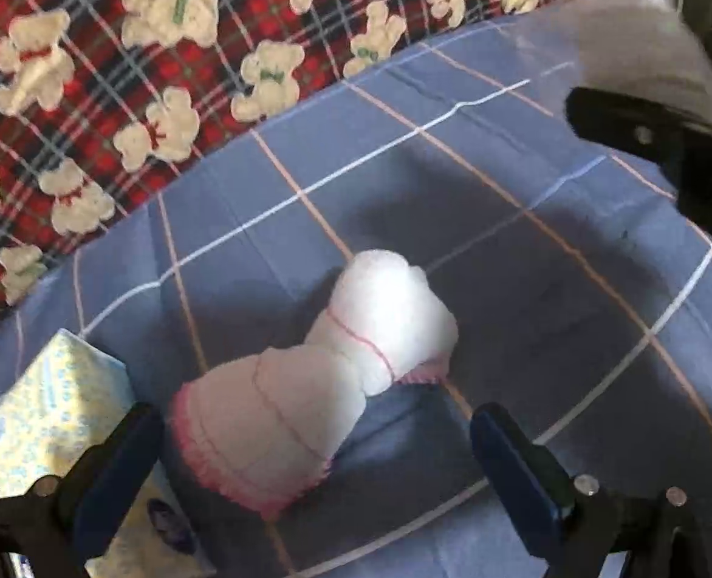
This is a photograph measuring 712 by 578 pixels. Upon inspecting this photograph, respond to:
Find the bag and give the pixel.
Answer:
(630, 37)

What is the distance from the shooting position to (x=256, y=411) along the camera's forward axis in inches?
3.93

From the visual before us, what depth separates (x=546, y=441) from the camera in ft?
0.401

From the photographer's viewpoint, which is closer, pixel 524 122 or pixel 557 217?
pixel 557 217

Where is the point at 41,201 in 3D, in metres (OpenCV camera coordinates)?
(-0.239, -0.071, 0.205)

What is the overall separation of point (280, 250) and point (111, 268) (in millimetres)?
138

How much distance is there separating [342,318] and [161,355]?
0.124 metres

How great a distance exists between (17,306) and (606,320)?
0.438 m

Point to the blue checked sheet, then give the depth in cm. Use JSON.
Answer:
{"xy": [569, 311], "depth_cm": 14.6}

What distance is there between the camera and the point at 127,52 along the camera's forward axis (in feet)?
0.587

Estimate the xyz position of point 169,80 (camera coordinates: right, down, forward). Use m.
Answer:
(-0.131, -0.156, 0.216)

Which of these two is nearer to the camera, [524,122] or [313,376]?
[313,376]

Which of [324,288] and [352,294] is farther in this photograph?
[324,288]

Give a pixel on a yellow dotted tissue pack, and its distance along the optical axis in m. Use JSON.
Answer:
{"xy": [82, 432], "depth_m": 0.109}

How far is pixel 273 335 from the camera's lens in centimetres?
17.3

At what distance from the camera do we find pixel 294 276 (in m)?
0.189

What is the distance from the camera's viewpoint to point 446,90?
0.812 feet

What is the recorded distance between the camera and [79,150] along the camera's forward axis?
20.4cm

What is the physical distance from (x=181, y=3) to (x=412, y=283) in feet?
0.800

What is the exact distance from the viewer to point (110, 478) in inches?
2.59
